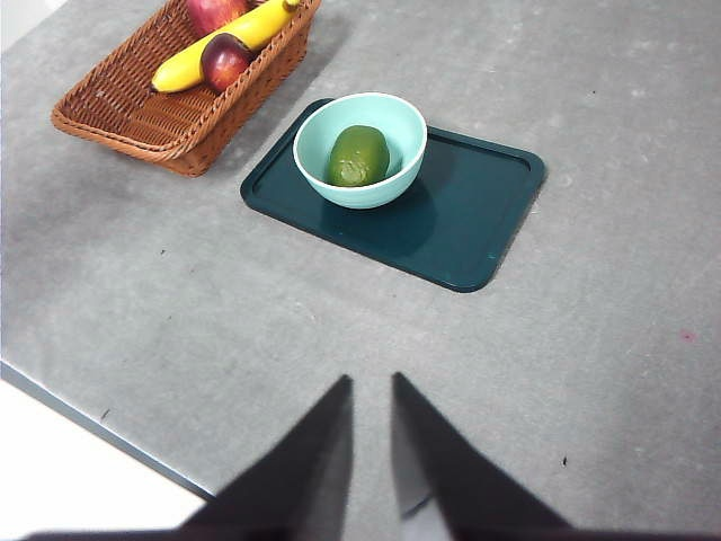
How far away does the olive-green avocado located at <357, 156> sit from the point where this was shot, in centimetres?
Close to 45.0 centimetres.
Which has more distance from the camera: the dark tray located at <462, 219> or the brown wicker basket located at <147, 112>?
The brown wicker basket.
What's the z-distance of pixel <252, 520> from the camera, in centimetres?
It's roughly 6.8 centimetres from the lens.
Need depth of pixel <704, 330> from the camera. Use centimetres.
It's about 37.1 centimetres away.
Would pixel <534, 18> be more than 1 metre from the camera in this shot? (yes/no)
No.
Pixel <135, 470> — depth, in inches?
Roughly 14.9 inches from the viewpoint.
